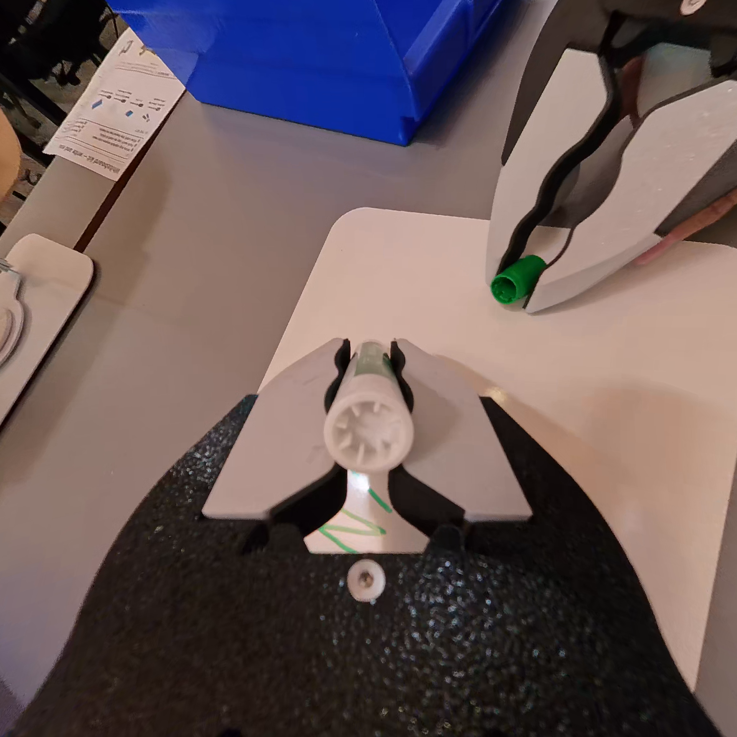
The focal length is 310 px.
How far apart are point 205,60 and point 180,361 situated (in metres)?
0.25

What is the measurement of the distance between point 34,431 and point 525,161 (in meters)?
0.40

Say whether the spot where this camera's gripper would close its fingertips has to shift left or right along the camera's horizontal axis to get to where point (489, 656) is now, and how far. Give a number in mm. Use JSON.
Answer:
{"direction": "right", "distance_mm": 17}

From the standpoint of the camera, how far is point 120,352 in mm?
258

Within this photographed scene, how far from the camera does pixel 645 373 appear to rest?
14.3 centimetres

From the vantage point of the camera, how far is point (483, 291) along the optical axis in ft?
0.58

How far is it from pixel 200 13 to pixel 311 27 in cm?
10.1

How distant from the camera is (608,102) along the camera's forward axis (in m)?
0.11

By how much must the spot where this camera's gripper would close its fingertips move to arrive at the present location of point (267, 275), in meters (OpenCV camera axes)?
(-0.075, -0.059, 0.089)

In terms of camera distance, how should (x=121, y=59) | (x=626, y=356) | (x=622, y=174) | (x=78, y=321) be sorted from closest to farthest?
(x=622, y=174)
(x=626, y=356)
(x=78, y=321)
(x=121, y=59)

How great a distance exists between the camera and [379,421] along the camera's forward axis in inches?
2.56

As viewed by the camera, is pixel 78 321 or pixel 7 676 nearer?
pixel 7 676

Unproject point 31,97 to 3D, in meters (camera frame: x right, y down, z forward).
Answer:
(-1.354, -1.087, 1.241)

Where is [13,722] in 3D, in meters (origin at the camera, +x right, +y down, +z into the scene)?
(-0.221, 0.221, 0.193)

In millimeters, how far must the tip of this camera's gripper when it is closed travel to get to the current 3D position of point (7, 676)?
325

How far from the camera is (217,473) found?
70 millimetres

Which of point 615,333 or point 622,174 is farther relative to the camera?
point 615,333

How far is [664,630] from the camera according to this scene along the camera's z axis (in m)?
0.12

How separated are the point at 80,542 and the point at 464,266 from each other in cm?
31.8

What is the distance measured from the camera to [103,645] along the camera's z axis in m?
0.04

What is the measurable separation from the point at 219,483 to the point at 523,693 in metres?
0.06

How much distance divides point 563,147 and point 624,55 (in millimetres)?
35

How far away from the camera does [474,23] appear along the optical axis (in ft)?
0.63

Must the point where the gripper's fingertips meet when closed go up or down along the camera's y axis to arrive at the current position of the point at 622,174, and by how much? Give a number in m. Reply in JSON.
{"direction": "up", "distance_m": 0.062}

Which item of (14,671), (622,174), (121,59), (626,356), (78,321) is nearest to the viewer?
(622,174)

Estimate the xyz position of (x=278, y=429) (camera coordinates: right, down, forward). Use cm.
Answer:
(-2.4, 1.6, 8.2)

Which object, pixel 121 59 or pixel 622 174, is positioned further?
pixel 121 59
